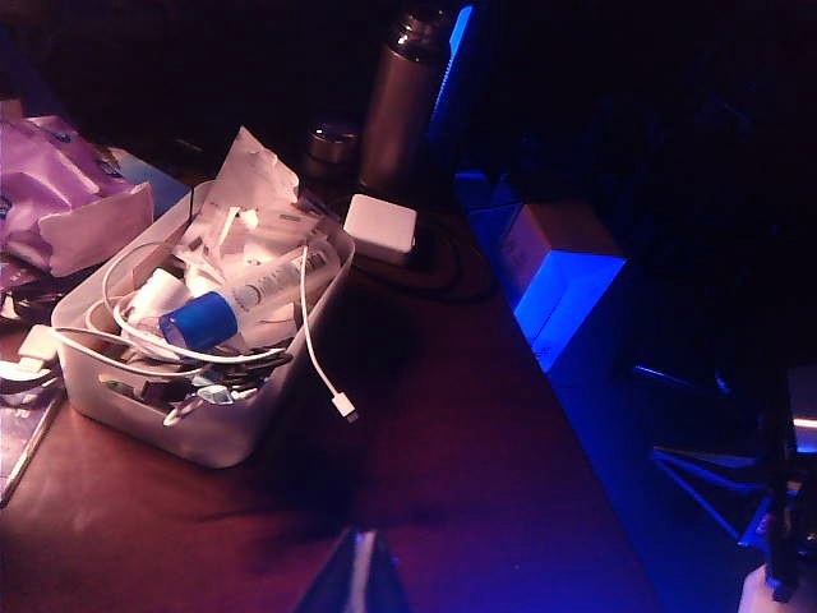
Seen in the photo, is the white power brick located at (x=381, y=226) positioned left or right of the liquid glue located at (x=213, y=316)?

Right

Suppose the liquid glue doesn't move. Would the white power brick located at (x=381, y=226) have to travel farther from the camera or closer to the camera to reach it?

Closer

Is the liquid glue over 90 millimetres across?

Nope

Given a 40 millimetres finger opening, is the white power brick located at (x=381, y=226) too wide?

Yep

